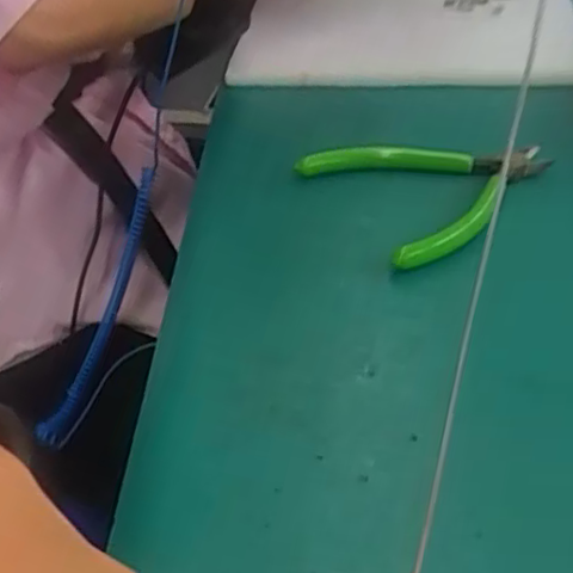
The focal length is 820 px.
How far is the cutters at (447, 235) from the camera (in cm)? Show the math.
Opposite edges: (294, 168), (549, 166)
Actual size ≈ 12.1 cm
Size in the image = √((549 − 294)² + (168 − 166)²) = 255 px
Distance = focal length × actual size / size in the image = 820 × 12.1 / 255 = 38.9 cm
